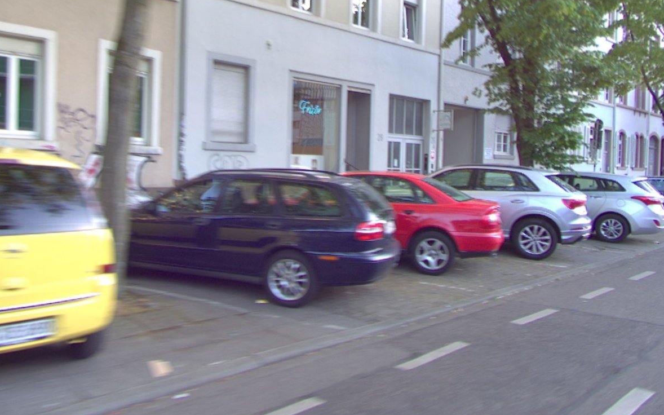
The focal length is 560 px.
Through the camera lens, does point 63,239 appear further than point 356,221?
No

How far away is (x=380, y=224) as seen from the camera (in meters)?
6.27

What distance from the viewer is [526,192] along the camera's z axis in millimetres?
11186

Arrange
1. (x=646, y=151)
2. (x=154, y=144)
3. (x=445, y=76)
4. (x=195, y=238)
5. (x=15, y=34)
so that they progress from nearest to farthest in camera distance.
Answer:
(x=195, y=238), (x=15, y=34), (x=154, y=144), (x=445, y=76), (x=646, y=151)

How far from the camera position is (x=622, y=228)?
43.4 ft

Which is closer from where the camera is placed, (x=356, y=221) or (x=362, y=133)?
(x=356, y=221)

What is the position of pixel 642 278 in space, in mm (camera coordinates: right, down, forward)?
(4402, 963, 8865)

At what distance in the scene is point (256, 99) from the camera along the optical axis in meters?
13.0

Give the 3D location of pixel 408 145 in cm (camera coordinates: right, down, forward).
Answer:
(239, -192, 1827)

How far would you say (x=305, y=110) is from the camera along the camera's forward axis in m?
18.6

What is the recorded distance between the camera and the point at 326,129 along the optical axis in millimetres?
15734

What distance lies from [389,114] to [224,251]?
11155mm

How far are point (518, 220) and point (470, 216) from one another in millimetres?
2760

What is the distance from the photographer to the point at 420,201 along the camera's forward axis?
8574 millimetres

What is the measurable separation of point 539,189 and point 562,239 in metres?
0.91

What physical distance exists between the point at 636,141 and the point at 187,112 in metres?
30.0

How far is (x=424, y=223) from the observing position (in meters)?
8.49

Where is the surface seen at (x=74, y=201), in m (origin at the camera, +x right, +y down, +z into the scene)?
(-1.90, -0.03, 3.91)

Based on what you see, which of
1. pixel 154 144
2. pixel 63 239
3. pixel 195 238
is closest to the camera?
pixel 63 239

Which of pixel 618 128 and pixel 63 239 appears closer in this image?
pixel 63 239

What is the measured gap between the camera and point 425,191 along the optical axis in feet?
28.8

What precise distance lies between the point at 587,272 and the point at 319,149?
10341 millimetres

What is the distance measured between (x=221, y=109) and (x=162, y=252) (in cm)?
626
